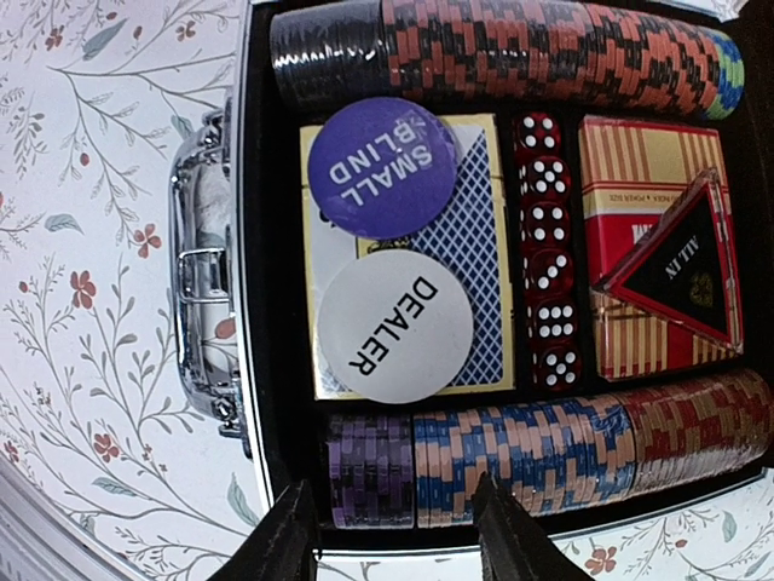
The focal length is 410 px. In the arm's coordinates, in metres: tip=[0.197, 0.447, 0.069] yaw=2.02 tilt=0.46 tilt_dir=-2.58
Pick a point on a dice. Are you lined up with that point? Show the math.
Dice: at (538, 133)
Going straight down, the gripper lands at: (397, 471)
Offset right in the image ~ 0.050 m
Offset up in the image ~ 0.104 m
Image right, in the arm's axes = (cos(yaw), sin(yaw)) = (cos(2.02), sin(2.02)) = (-0.434, 0.901)
Image up, in the arm's axes = (-sin(yaw), cos(yaw)) = (-0.901, -0.434)
Move = offset right * image right + offset up * image up = 0.050 * (-0.434, 0.901) + 0.104 * (-0.901, -0.434) = (-0.115, 0.000) m
Target = tip + move = (0.197, 0.447) + (-0.115, 0.000) = (0.082, 0.447) m
Length of the move = sqrt((-0.115)**2 + 0.000**2) = 0.115 m
Lined up (within 0.02 m)? 0.115 >= 0.02, so no
